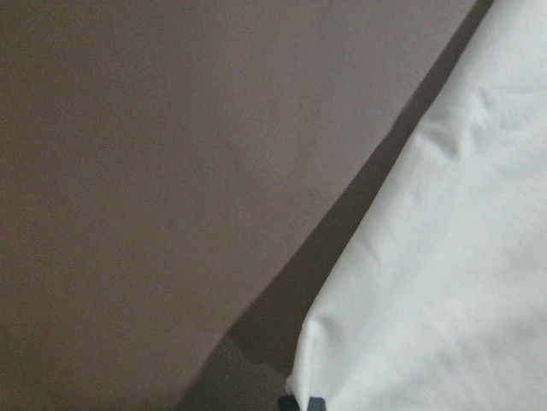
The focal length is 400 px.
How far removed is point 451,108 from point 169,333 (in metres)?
0.171

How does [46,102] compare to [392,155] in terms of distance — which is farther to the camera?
[392,155]

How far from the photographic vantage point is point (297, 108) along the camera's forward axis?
0.186 meters

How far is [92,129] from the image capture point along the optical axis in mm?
172

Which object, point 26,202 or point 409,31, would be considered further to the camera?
point 409,31

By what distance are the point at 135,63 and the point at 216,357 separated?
0.137 m

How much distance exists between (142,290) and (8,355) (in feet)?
0.200

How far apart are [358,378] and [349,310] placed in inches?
1.40

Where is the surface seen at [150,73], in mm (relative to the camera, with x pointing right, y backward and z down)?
(-54, -175, -59)

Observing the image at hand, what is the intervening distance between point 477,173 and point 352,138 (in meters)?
0.067

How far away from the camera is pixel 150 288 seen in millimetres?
178

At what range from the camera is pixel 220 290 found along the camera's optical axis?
0.600 ft

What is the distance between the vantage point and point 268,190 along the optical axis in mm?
185

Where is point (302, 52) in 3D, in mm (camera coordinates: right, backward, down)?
(14, -186, -73)

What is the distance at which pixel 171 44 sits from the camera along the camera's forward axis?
0.578 ft

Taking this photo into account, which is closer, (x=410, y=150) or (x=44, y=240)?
(x=44, y=240)

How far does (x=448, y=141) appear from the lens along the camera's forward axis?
195mm

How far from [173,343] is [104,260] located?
0.048m

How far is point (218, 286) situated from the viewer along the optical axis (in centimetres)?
18.3

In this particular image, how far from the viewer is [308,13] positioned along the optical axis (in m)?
0.186

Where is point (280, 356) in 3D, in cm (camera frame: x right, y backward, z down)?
(0.3, -18.8, 7.0)
